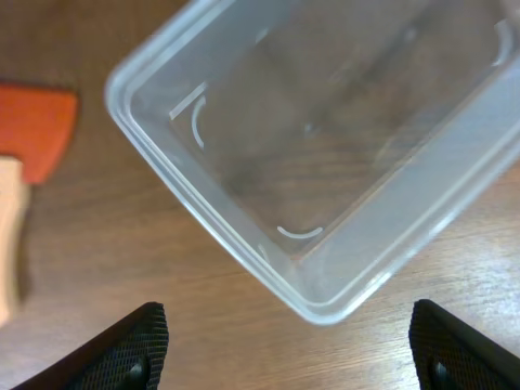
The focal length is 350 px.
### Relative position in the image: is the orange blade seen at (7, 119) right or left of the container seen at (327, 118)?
left

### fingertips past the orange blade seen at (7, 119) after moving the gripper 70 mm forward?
no

